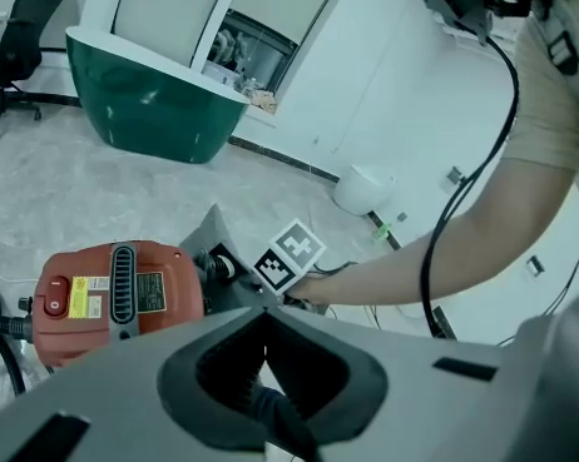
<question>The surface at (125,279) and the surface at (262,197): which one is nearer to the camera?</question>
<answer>The surface at (125,279) is closer.</answer>
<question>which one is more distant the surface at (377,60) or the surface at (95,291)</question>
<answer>The surface at (377,60) is the farther one.</answer>
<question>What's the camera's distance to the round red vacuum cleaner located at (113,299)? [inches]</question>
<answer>Depth: 6.4 inches.</answer>
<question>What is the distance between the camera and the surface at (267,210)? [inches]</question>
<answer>50.2 inches.</answer>
